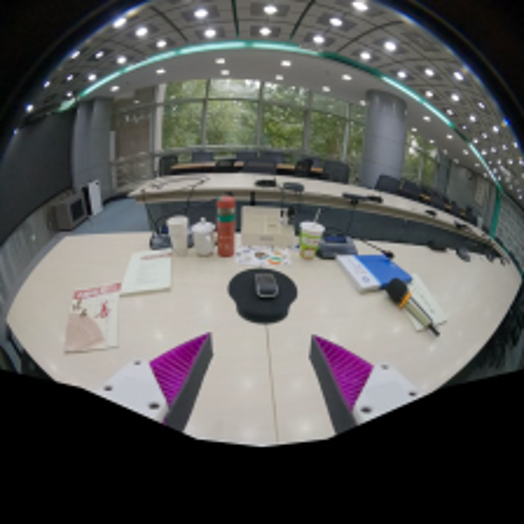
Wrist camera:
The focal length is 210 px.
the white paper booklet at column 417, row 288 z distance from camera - 64.4 cm
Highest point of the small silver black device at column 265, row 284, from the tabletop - 2.6 cm
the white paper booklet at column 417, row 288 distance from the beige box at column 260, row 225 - 72.5 cm
